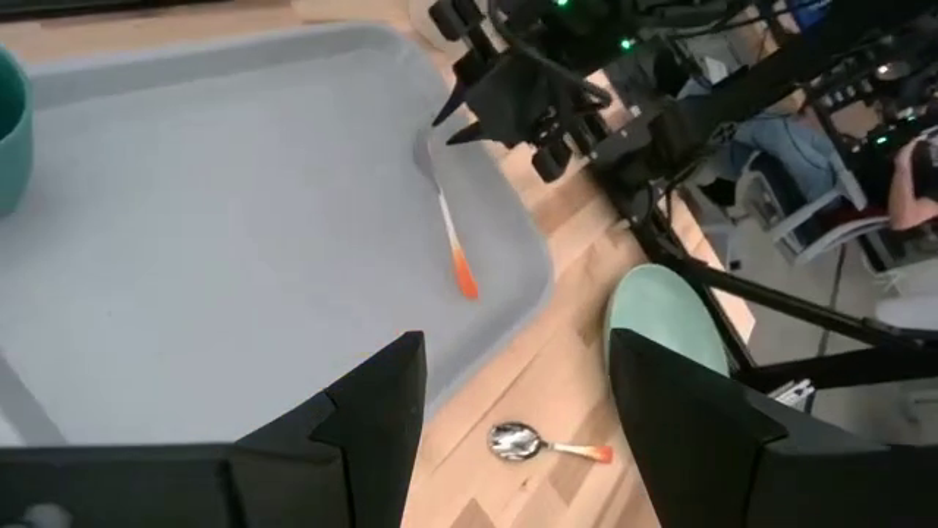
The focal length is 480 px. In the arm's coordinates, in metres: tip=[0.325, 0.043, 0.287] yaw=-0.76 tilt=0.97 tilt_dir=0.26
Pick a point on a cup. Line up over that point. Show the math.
Cup: at (18, 154)
Spot straight below the gripper: (227, 440)
Offset right in the image ≈ -0.142 m
Offset up in the image ≈ 0.126 m
Image right, in the arm's axes = (cos(yaw), sin(yaw)) = (cos(-0.76), sin(-0.76)) = (0.725, -0.689)
Image up, in the arm's axes = (-sin(yaw), cos(yaw)) = (0.689, 0.725)
Move = offset right * image right + offset up * image up = -0.142 * (0.725, -0.689) + 0.126 * (0.689, 0.725) = (-0.016, 0.189) m
Target = tip + move = (0.325, 0.043) + (-0.016, 0.189) = (0.309, 0.232) m
Distance to move = sqrt((-0.016)^2 + 0.189^2) = 0.190 m
Lined up before moving (within 0.02 m)? 0.190 >= 0.02, so no
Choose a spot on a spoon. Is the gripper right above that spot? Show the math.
Spoon: at (516, 442)
Spot straight below the gripper: (227, 440)
Offset right in the image ≈ 0.252 m
Offset up in the image ≈ 0.011 m
Image right, in the arm's axes = (cos(yaw), sin(yaw)) = (cos(-0.76), sin(-0.76)) = (0.725, -0.689)
Image up, in the arm's axes = (-sin(yaw), cos(yaw)) = (0.689, 0.725)
Move = offset right * image right + offset up * image up = 0.252 * (0.725, -0.689) + 0.011 * (0.689, 0.725) = (0.190, -0.166) m
Target = tip + move = (0.325, 0.043) + (0.190, -0.166) = (0.515, -0.123) m
Distance to move = sqrt(0.190^2 + (-0.166)^2) = 0.252 m
Lined up (within 0.02 m)? 0.252 >= 0.02, so no
